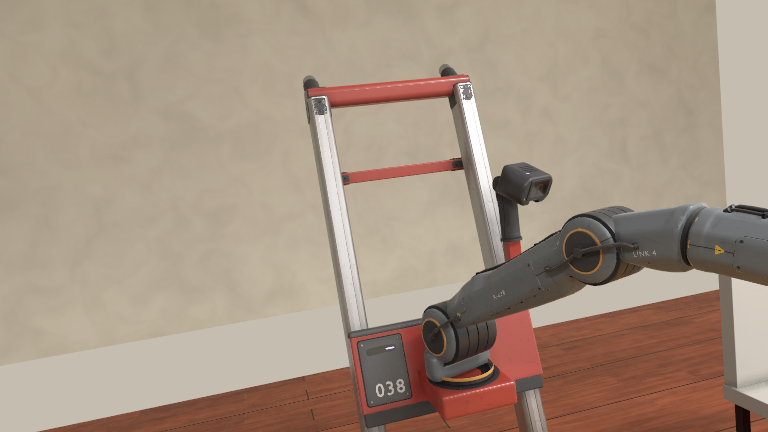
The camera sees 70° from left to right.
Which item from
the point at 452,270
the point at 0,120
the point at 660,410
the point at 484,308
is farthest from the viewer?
the point at 452,270

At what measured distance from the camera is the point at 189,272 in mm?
4959

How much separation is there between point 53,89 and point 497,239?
4.60m

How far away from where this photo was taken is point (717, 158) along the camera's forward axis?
624.2 centimetres

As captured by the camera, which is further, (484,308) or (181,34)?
(181,34)

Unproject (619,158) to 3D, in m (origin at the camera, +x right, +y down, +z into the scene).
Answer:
(2.563, -0.626, 5.936)

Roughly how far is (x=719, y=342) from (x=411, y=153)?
3.04m

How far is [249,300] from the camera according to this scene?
510.5 cm

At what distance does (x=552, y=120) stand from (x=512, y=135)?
0.48 meters

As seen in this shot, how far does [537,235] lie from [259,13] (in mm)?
3523

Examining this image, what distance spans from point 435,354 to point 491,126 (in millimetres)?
4701

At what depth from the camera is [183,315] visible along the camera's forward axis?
4.97 metres

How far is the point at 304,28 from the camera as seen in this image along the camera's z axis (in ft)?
16.53

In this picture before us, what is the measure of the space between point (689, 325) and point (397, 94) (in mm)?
3216

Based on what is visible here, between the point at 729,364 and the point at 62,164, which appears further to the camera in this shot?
the point at 62,164

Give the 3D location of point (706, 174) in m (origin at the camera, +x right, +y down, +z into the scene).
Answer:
(3.679, -0.473, 6.223)

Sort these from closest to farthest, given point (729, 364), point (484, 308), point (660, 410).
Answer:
point (484, 308)
point (729, 364)
point (660, 410)

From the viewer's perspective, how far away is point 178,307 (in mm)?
4959

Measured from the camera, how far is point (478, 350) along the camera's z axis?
111.2 cm

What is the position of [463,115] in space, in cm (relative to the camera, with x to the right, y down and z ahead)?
(20.3, -25.6, 139.2)

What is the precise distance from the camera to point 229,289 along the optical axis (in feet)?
16.58

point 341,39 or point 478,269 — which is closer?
point 341,39

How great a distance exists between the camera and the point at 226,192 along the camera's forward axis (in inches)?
196.19
